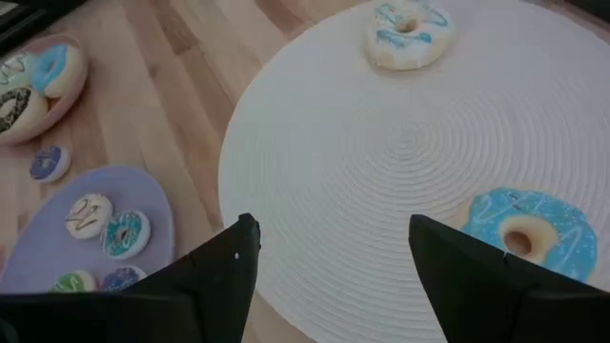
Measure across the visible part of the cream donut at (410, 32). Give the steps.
Real span ~ 7.9 cm
Edges: (366, 35), (453, 35)
Apparent span = 453 - 366 = 87 px
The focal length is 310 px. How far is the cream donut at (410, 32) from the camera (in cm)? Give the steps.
Distance from the camera = focal length * real span / apparent span = 310 * 7.9 / 87 = 28.1 cm
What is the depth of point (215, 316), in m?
0.068
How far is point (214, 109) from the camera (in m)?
0.359
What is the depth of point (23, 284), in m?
0.310
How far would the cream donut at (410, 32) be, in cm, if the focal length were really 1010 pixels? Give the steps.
Distance from the camera = focal length * real span / apparent span = 1010 * 7.9 / 87 = 91.7 cm
